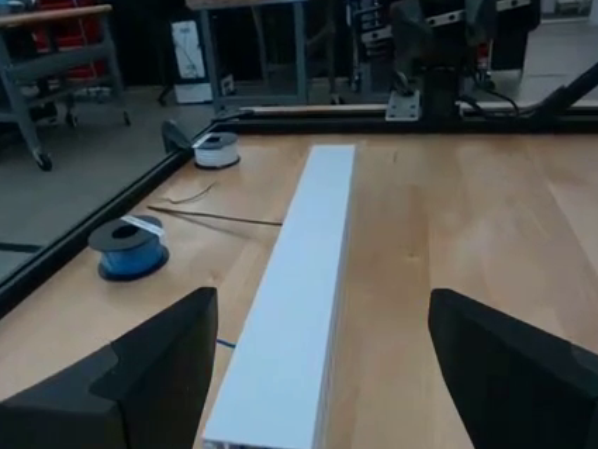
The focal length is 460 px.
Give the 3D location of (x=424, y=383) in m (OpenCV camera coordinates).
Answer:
(0.079, 0.101, 0.289)

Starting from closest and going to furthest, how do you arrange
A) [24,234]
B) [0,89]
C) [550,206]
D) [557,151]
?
[550,206]
[557,151]
[24,234]
[0,89]

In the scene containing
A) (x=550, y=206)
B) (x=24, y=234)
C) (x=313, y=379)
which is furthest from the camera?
(x=24, y=234)

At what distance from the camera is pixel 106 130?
354.3 centimetres

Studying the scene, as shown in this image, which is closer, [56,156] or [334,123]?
[334,123]

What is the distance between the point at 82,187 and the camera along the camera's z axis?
2561mm

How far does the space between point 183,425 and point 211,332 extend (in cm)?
2.2

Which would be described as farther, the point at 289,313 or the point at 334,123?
the point at 334,123

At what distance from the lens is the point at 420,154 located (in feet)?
2.078

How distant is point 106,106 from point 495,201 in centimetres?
429.2

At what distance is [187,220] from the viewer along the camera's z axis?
51.0 cm

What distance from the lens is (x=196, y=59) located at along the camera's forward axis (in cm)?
407.0

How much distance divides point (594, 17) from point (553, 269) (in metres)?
5.100

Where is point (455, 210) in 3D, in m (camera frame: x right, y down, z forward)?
(0.164, -0.015, 0.483)

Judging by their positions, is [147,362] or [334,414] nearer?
[147,362]

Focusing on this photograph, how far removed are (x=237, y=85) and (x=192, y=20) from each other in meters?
0.775

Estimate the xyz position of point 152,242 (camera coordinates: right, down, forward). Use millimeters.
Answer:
(-137, 17, 422)

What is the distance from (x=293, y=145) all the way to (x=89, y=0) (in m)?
3.817

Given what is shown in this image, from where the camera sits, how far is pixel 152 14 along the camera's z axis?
3935 millimetres

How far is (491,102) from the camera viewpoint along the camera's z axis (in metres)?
0.722

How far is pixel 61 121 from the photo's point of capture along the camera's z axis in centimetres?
384.0

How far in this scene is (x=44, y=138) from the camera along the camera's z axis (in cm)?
347.8

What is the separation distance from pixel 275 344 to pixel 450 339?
0.169 metres
